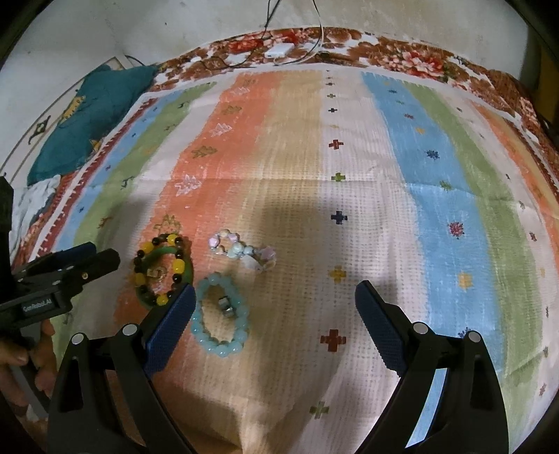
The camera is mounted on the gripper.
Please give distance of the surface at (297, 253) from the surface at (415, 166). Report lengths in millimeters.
Around 195 mm

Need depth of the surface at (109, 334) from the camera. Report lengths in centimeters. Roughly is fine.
Around 16 cm

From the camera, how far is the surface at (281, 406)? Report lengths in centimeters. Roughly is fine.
Around 12 cm

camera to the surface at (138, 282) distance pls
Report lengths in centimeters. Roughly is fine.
Around 19 cm

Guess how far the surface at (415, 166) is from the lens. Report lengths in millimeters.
Around 231 mm

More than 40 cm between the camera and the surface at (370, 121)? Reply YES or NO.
NO

